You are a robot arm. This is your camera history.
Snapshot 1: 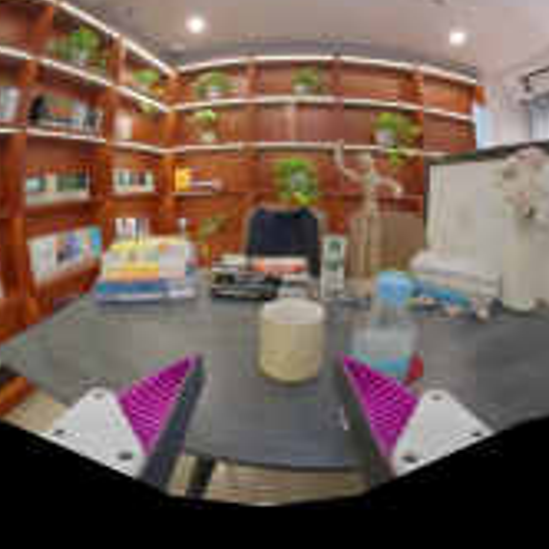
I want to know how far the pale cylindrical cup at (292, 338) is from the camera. 33.9cm
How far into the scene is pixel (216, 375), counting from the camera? 36.6cm
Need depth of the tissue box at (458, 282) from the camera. 56.0cm
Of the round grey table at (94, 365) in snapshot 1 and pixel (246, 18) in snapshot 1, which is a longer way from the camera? pixel (246, 18) in snapshot 1
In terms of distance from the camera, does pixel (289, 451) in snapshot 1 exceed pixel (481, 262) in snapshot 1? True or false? false
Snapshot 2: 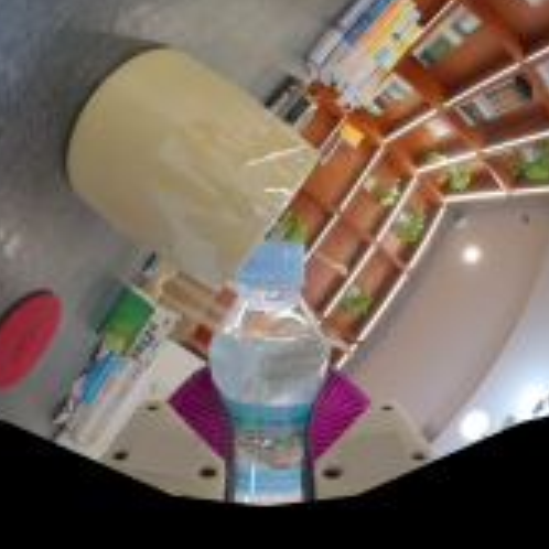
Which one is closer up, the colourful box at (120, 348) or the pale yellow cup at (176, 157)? the pale yellow cup
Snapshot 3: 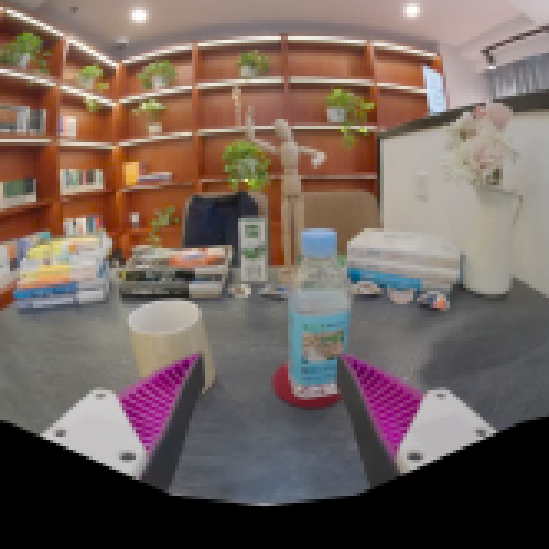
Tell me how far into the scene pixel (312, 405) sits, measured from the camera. 26.9cm
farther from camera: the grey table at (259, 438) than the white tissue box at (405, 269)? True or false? false
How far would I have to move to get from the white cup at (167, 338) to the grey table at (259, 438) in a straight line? 12.6cm
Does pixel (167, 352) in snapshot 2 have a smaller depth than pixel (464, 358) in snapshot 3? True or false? false
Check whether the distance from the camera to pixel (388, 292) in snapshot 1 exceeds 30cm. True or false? false
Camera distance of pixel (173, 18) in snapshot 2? 7.7cm
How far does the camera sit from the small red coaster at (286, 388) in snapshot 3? 29.5cm
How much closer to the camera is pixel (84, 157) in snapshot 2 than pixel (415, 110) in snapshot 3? 206.0cm
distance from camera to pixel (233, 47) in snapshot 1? 202.4cm
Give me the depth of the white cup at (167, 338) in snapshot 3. 25.1cm
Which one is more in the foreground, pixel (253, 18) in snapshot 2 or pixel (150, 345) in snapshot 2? pixel (253, 18) in snapshot 2
